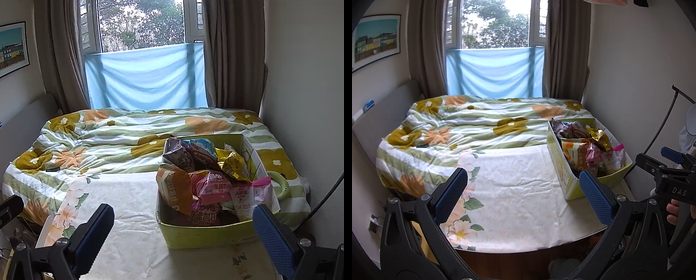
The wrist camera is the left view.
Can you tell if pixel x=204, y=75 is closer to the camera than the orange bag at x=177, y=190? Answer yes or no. No
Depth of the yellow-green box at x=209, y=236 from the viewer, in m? Around 0.285 meters
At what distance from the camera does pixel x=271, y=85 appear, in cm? Around 124.3 centimeters
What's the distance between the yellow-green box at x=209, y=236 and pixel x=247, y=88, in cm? Around 146.5 centimeters
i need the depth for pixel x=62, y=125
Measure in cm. Around 119.2 centimeters
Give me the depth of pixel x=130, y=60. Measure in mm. Around 1492 millimeters
